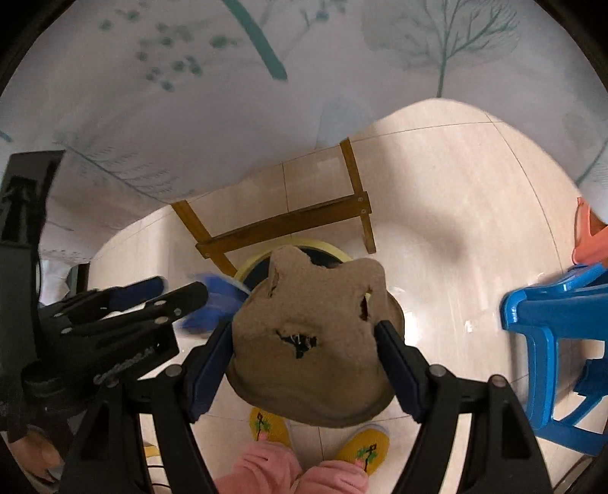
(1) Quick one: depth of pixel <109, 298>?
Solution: Close to 11.2 cm.
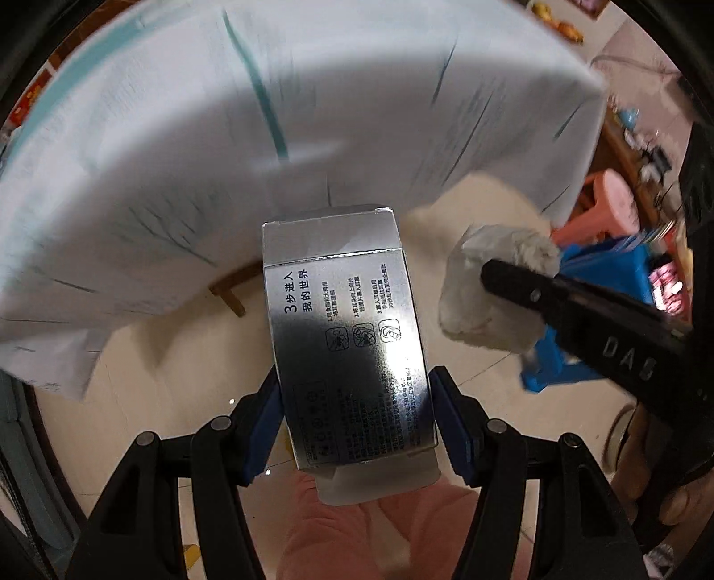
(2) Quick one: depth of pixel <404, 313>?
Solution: Close to 10.9 cm.
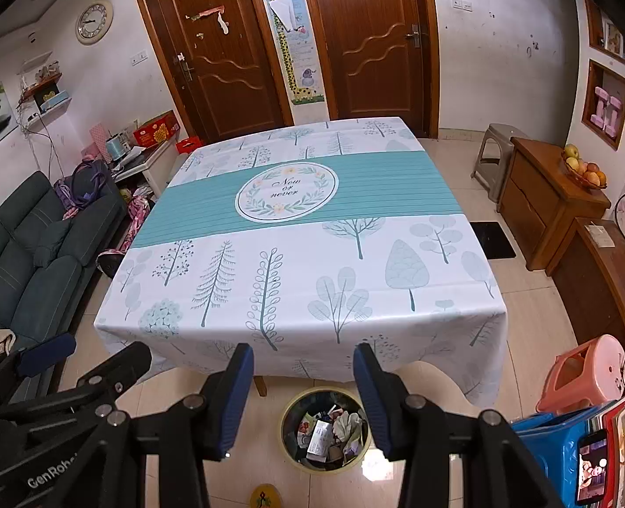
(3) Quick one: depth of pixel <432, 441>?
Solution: Close to 5.6 cm.
